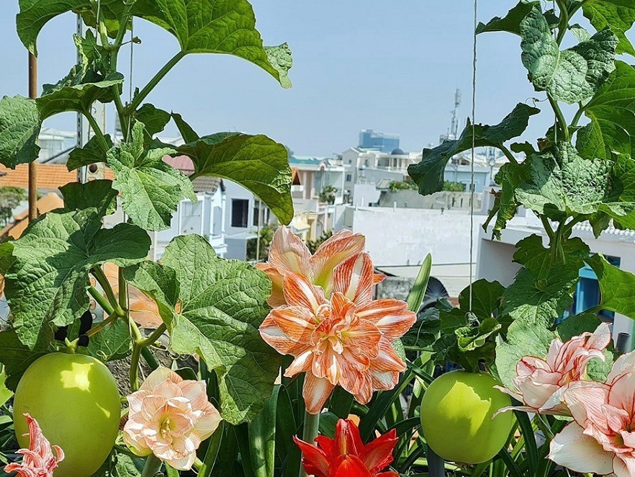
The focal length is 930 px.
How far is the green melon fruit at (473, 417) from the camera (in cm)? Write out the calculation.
Opposite edges: (420, 417), (515, 417)
Actual size ~ 12.2 cm
Size in the image = 515 - 420 = 95 px
Distance = focal length * actual size / size in the image = 930 * 12.2 / 95 = 119.4 cm
